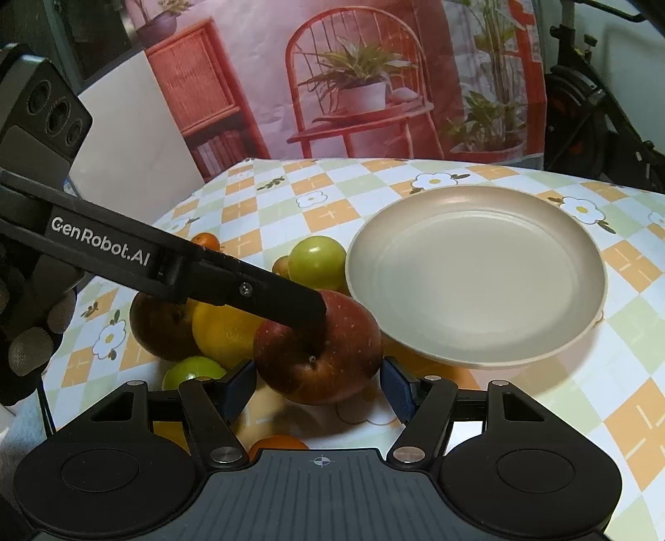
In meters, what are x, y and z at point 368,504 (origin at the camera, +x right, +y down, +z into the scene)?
(0.008, 0.035, 0.042)

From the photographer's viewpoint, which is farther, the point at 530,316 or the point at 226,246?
the point at 226,246

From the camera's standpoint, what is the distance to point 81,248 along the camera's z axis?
0.229 ft

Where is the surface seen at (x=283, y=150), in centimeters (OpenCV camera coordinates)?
(-10.0, -40.4, 82.1)

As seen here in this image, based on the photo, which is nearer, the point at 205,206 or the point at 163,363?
the point at 163,363

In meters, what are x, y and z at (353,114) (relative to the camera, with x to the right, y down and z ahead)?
(0.098, -0.503, 0.779)

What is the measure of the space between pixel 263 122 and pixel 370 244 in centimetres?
69.4

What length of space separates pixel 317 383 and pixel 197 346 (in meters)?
0.12

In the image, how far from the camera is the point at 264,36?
0.60m

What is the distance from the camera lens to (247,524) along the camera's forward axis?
0.04 m

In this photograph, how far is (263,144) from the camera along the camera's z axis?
0.80 meters

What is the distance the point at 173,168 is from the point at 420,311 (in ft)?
3.85

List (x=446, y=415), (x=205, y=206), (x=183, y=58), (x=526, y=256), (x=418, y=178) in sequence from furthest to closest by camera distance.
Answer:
(x=183, y=58), (x=205, y=206), (x=418, y=178), (x=526, y=256), (x=446, y=415)

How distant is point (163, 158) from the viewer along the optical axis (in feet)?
3.35

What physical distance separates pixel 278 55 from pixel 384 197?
0.62 meters

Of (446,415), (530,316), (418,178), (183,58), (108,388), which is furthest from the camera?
(183,58)

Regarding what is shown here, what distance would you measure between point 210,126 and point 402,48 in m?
0.59

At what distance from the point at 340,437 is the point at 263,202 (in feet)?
1.12

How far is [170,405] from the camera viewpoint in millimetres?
86

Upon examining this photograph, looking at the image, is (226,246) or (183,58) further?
(183,58)

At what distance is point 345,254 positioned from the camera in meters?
0.23

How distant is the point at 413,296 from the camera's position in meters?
0.21

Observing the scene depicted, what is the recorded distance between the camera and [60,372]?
27.4 cm
